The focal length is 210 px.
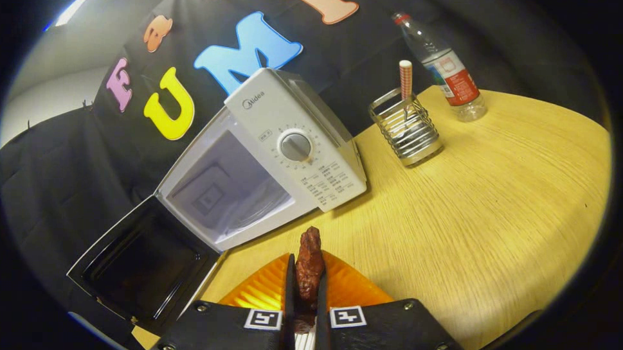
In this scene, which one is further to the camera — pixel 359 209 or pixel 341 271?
pixel 359 209

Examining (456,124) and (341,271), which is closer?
(341,271)

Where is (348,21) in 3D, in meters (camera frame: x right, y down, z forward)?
(0.127, -0.575, 0.504)

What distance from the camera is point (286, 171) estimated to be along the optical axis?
0.924ft

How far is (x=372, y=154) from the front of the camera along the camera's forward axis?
0.413 meters

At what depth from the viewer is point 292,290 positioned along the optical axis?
0.306 feet

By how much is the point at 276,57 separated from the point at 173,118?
21.04 inches

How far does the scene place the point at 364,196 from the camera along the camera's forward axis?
30.5 cm

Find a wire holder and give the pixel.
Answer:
[409,133]

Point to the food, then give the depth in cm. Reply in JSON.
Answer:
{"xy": [309, 265], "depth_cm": 11.1}

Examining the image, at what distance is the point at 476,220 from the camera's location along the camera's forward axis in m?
0.144

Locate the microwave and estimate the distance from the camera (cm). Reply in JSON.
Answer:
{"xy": [300, 142], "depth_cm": 25.6}

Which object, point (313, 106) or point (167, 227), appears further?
point (167, 227)

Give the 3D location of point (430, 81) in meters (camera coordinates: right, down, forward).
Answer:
(0.393, -0.347, 0.547)

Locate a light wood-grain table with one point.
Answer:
(499, 208)

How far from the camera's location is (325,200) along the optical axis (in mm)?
305

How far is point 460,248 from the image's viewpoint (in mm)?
137

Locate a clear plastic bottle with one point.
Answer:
[444, 70]

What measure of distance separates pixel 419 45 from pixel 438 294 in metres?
0.338

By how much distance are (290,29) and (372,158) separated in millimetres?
581

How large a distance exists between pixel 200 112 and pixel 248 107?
0.631 metres

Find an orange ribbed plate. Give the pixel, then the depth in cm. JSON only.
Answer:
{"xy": [354, 287], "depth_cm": 9.5}

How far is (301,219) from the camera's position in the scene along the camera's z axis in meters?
0.359
